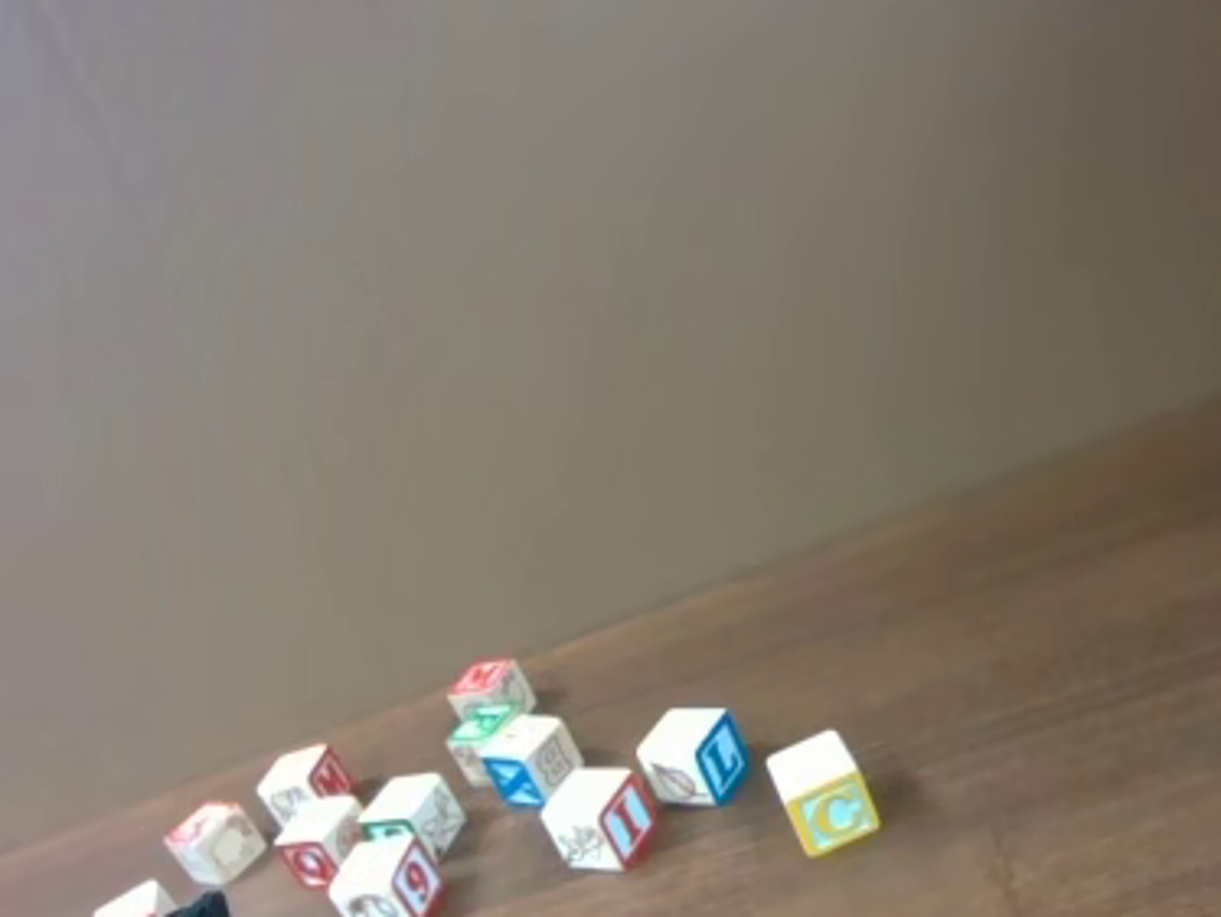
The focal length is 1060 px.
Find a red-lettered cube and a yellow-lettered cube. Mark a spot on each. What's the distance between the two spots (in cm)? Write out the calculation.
Red-lettered cube: pixel (315, 843), depth ≈ 48.5 cm
Yellow-lettered cube: pixel (814, 775), depth ≈ 38.7 cm
Gap in the image plane ≈ 22.9 cm
Depth gap = 48.5 - 38.7 = 9.8 cm
Distance = sqrt(gap in the image plane^2 + depth gap^2) = sqrt(22.9^2 + 9.8^2) = 24.9 cm
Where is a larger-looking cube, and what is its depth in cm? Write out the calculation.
Pixel: (690, 755)
Edges: (638, 757), (745, 757)
Span in the image = 745 - 638 = 107 px
True span ≈ 4.5 cm
Distance from the camera = focal length * true span / span in the image = 1060 * 4.5 / 107 = 44.6 cm
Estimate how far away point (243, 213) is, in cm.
54.1
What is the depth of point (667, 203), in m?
0.56
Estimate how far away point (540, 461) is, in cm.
60.8
